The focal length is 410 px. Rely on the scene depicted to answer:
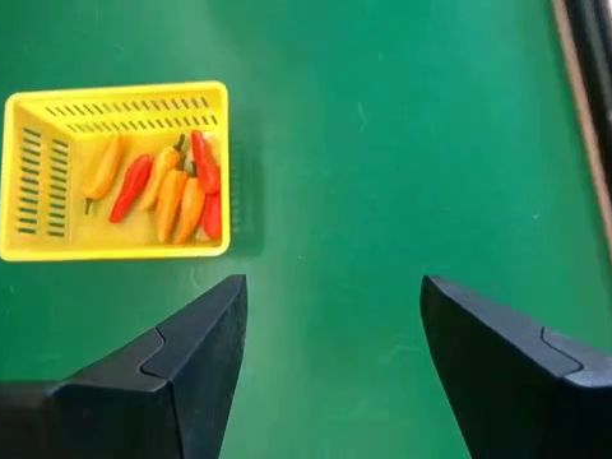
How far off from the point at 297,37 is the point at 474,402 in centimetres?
32.2

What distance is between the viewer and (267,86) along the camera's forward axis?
0.334 meters

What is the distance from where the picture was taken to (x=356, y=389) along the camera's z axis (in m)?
0.302

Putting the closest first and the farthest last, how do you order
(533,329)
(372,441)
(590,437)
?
(590,437)
(533,329)
(372,441)

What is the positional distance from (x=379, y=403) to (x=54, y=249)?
0.258m

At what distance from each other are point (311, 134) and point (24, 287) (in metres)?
0.256

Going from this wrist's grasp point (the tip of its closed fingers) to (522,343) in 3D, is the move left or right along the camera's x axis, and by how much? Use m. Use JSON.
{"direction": "right", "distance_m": 0.026}

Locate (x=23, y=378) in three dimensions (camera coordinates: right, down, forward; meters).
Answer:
(-0.216, 0.114, 0.314)

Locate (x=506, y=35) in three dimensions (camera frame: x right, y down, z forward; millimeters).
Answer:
(161, -156, 329)

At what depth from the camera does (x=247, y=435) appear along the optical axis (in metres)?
0.301

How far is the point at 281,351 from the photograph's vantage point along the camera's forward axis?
1.010ft

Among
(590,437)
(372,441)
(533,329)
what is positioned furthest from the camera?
(372,441)

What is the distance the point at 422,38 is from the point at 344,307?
22.3 centimetres

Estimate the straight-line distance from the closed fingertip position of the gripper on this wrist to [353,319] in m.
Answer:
0.206

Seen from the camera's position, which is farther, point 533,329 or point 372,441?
point 372,441

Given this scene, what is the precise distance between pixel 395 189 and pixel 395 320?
9.9 centimetres

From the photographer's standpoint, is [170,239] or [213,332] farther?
[170,239]

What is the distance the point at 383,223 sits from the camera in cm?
31.6

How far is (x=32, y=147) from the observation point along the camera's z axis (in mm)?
293

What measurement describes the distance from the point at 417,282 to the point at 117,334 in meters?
0.230

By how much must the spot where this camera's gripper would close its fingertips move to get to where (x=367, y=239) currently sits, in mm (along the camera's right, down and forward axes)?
(36, -11, 206)

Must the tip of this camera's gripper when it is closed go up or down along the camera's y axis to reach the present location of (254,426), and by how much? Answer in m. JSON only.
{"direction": "down", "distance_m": 0.125}

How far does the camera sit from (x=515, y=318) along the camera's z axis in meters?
0.080

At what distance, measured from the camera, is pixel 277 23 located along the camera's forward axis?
34.1 centimetres

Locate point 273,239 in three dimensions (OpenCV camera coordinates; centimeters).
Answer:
(-2.5, 0.7, 31.8)

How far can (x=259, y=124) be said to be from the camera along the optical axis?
331mm
